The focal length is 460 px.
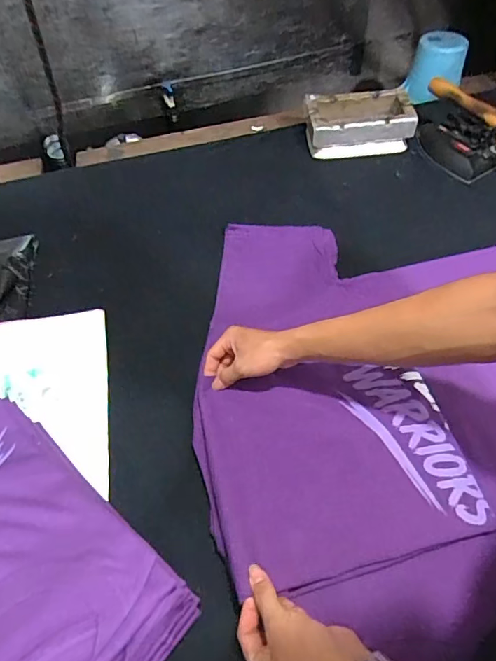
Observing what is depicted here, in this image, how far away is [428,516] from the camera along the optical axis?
548 mm

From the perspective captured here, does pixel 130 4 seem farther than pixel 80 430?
Yes

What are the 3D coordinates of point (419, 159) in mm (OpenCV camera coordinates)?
(356, -353, 950)

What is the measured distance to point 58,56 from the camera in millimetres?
1152

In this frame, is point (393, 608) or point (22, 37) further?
point (22, 37)

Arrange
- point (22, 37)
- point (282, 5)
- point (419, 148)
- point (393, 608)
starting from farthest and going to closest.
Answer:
point (282, 5), point (22, 37), point (419, 148), point (393, 608)

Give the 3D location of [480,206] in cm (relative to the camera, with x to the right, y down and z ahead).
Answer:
(47.6, -25.4, 94.2)

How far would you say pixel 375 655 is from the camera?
1.290 ft

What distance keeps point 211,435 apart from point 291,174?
2.051ft

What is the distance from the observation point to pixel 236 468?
58.8 cm

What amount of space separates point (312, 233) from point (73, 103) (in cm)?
83.0

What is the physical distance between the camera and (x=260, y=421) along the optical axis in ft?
2.038

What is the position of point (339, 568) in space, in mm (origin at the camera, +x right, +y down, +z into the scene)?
(104, 273, 525)

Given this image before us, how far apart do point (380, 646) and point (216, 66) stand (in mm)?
1366

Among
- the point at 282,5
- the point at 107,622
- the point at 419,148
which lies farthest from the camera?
the point at 282,5

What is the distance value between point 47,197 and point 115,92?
1.586 feet

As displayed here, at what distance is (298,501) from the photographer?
0.569 m

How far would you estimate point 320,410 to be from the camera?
2.052 feet

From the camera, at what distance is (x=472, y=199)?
942 mm

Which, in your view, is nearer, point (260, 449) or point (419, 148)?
point (260, 449)

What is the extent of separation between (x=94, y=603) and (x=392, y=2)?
1632mm

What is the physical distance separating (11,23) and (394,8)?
3.473 ft

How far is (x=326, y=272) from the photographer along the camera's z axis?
2.563ft
